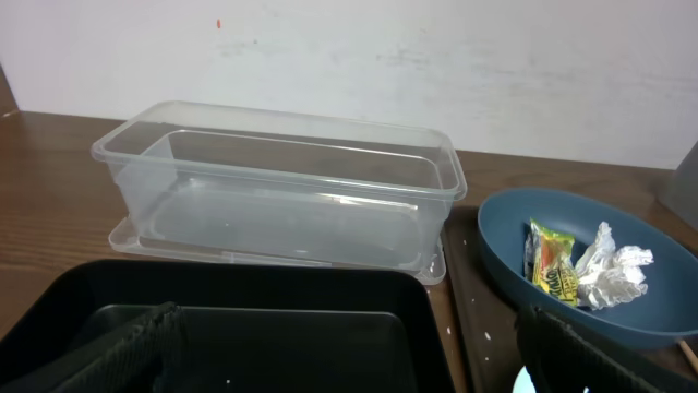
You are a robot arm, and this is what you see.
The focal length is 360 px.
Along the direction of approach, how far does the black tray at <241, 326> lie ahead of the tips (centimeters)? The fingertips would come level with the black tray at <241, 326> after a forward move of 13.2 cm.
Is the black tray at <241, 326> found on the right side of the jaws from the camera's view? No.
